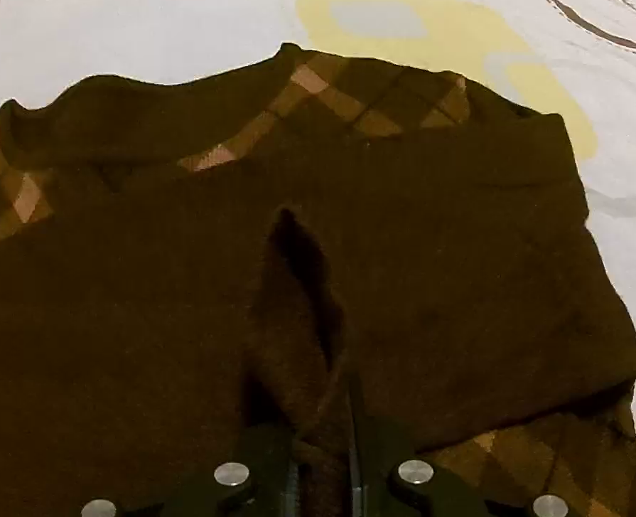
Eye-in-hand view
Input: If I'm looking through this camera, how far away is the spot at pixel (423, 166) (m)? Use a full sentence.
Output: Seen from the camera, the spot at pixel (423, 166) lies at a depth of 0.173 m.
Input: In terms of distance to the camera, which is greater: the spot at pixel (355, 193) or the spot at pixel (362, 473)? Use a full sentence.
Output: Comparing the spot at pixel (355, 193) with the spot at pixel (362, 473), the object at greater depth is the spot at pixel (355, 193).
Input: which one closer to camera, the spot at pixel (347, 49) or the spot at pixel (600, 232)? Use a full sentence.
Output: Comparing the spot at pixel (347, 49) with the spot at pixel (600, 232), the nearer to the camera is the spot at pixel (600, 232).
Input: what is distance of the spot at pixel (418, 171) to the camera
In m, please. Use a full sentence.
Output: Along the camera's viewing axis, the spot at pixel (418, 171) is 0.171 m out.
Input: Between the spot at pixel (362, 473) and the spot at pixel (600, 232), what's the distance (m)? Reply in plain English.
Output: Straight-line distance, the spot at pixel (362, 473) to the spot at pixel (600, 232): 0.180 m.
